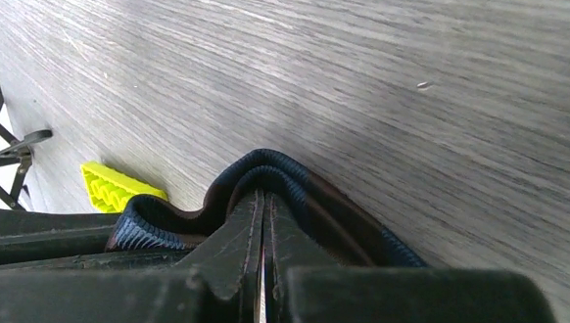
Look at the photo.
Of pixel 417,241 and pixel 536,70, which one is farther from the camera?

I'd go with pixel 417,241.

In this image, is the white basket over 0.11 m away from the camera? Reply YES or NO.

I don't see a white basket.

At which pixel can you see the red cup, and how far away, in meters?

There isn't a red cup in this view.

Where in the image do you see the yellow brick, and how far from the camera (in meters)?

114,189, 0.259 m

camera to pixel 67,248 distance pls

Approximately 0.118 m.

